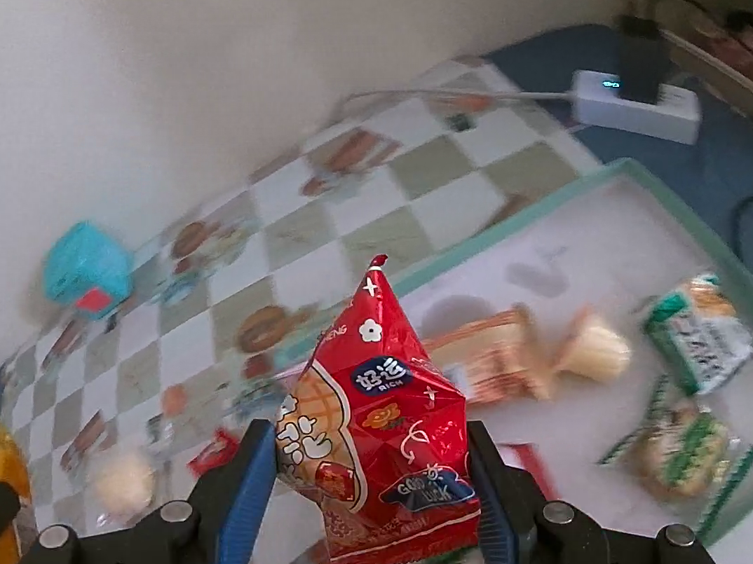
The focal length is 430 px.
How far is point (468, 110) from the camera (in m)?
0.376
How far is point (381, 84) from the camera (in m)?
0.421
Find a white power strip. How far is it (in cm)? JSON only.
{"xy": [597, 104], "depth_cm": 29.7}
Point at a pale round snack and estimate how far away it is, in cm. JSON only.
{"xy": [122, 481], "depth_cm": 28.5}
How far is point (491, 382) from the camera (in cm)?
22.0
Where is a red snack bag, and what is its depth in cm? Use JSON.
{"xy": [371, 427], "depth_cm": 10.5}
